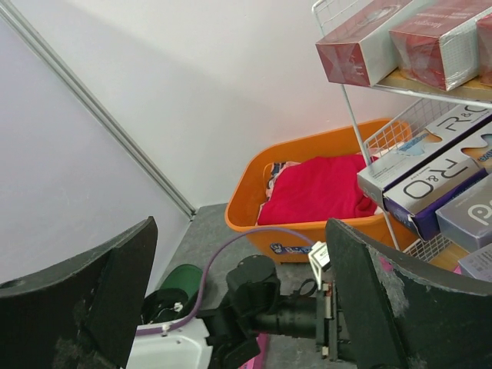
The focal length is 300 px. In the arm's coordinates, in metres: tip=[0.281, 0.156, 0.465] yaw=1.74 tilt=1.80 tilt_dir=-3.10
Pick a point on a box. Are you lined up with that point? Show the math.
Box: at (436, 45)
Where the gripper would land if lowered straight down: (343, 356)
Offset right in the image ~ 0.136 m
Offset up in the image ~ 0.081 m
Image right, in the arm's axes = (cos(yaw), sin(yaw)) = (cos(1.74), sin(1.74)) = (-0.168, 0.986)
Image up, in the arm's axes = (-sin(yaw), cos(yaw)) = (-0.986, -0.168)
Move = offset right * image right + offset up * image up = 0.136 * (-0.168, 0.986) + 0.081 * (-0.986, -0.168) = (-0.103, 0.120) m
New position = tip + move = (0.281, 0.156) + (-0.103, 0.120) = (0.178, 0.276) m
Distance to move = sqrt((-0.103)**2 + 0.120**2) = 0.158 m
Lined up (within 0.02 m)? 0.158 >= 0.02, so no
